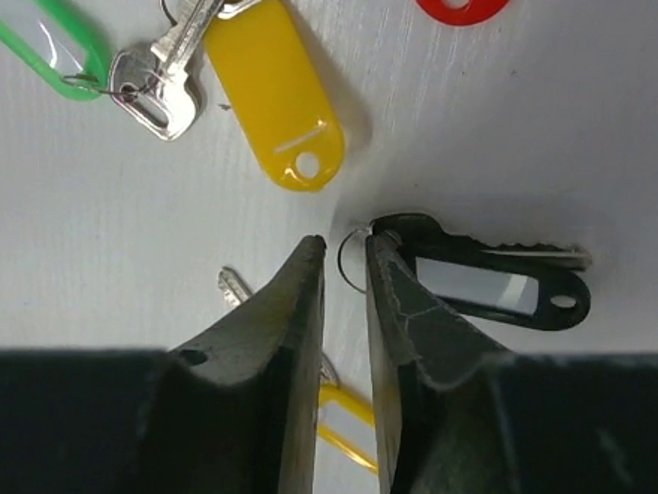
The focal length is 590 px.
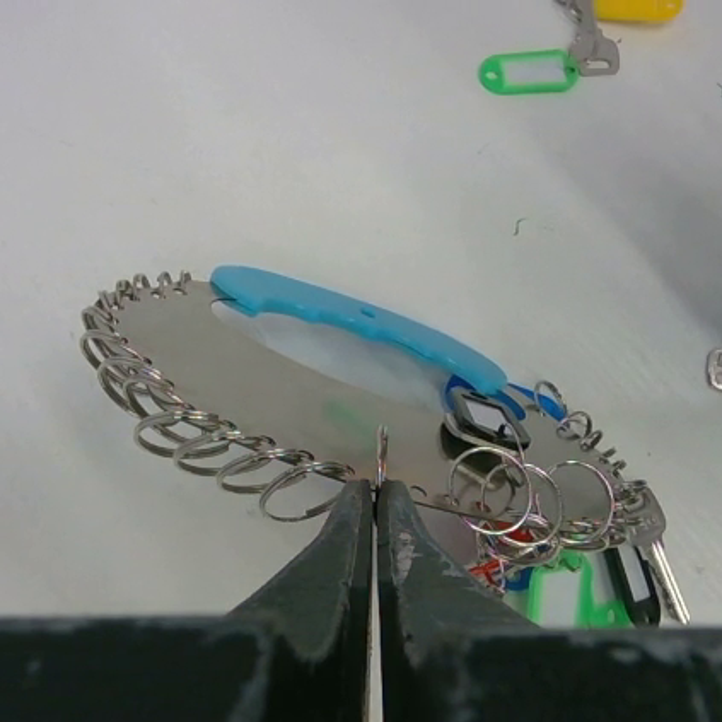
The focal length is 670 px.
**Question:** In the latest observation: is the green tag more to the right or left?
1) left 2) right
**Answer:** 2

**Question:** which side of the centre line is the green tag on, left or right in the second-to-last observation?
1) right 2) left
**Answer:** 2

